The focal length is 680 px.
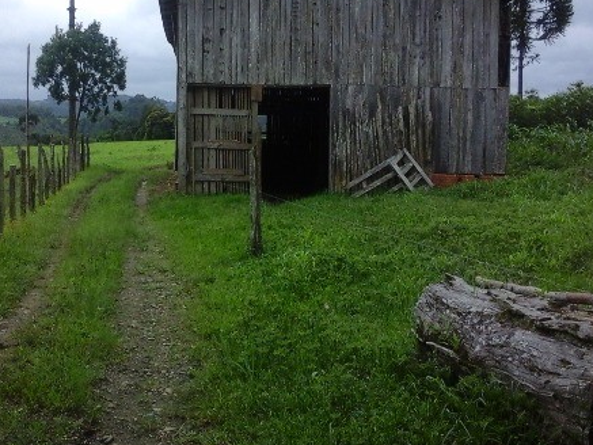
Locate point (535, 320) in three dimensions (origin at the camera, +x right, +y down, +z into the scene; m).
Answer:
(1.72, 0.71, 5.06)

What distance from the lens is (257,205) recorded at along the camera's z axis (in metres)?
10.5

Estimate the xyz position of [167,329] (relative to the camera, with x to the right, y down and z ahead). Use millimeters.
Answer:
(-1486, 1225, 7747)

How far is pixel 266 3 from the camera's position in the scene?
54.2ft

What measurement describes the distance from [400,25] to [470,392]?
1356cm

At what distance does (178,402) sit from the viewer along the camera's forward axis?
588cm

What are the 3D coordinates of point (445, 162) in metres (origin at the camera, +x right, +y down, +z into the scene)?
(3.89, -1.59, 17.96)

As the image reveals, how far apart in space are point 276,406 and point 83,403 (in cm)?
166

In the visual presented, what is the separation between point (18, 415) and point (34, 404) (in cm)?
27

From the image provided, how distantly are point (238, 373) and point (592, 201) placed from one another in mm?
9089

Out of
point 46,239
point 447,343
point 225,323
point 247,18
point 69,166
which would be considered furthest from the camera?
point 69,166

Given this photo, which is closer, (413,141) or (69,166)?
(413,141)

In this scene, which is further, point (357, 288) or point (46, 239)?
point (46, 239)

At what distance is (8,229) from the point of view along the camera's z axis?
41.6 ft

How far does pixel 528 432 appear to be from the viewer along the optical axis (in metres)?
4.69

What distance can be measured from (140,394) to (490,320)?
307 centimetres

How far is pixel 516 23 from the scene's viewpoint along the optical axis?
3446cm

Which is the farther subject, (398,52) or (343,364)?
(398,52)

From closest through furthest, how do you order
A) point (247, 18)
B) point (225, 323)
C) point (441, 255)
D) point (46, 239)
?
1. point (225, 323)
2. point (441, 255)
3. point (46, 239)
4. point (247, 18)

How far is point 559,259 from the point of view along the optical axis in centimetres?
945

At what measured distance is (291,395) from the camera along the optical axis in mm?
5550

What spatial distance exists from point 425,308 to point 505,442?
63.7 inches

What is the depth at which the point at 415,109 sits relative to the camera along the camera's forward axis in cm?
1752
